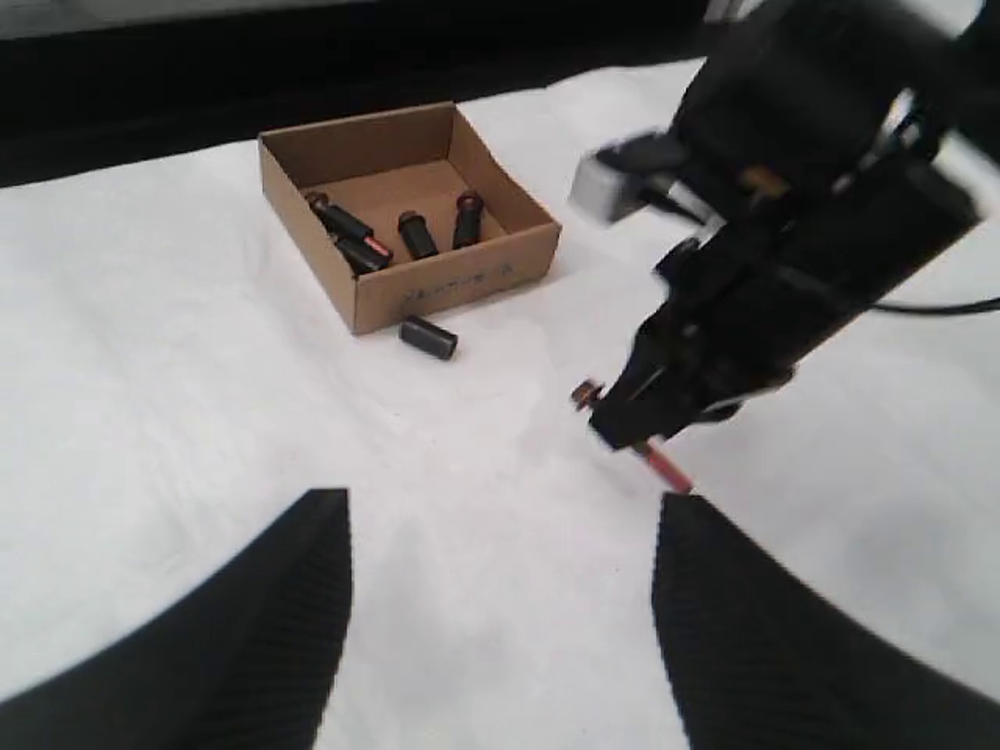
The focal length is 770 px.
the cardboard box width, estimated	155 millimetres
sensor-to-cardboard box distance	499 millimetres
